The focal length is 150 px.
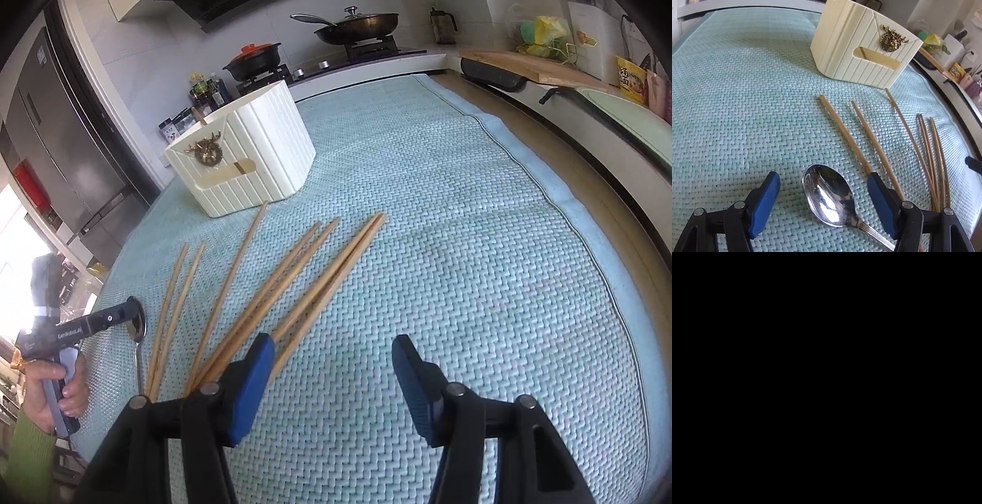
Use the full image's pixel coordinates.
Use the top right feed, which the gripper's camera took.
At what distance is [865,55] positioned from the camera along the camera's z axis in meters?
0.209

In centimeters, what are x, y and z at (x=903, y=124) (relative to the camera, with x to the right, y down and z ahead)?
(12.3, -0.4, 22.2)

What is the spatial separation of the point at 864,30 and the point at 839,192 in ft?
0.640

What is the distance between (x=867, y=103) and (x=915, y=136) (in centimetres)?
10.3

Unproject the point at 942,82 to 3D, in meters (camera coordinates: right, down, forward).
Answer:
(0.459, -0.180, 0.462)

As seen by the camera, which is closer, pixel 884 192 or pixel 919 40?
pixel 884 192

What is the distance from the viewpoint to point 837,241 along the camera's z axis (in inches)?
3.96

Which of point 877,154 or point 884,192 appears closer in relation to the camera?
point 884,192

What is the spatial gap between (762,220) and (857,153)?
0.117 m

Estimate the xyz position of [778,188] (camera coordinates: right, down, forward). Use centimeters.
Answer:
(-3.7, 4.7, 10.6)

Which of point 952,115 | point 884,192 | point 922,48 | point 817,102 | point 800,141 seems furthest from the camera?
point 922,48

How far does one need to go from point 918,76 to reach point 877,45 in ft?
1.136

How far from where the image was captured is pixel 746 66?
0.638 ft

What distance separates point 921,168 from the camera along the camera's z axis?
185 mm

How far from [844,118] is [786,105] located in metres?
0.073

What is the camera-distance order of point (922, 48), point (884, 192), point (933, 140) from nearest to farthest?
1. point (884, 192)
2. point (933, 140)
3. point (922, 48)

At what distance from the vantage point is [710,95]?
143mm

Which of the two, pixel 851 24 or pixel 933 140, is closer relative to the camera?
pixel 851 24

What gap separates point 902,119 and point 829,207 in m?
0.188

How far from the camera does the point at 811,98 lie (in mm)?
193

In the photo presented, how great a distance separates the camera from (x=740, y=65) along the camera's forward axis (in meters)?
0.191

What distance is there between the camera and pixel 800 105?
180 mm

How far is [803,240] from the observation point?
94 millimetres
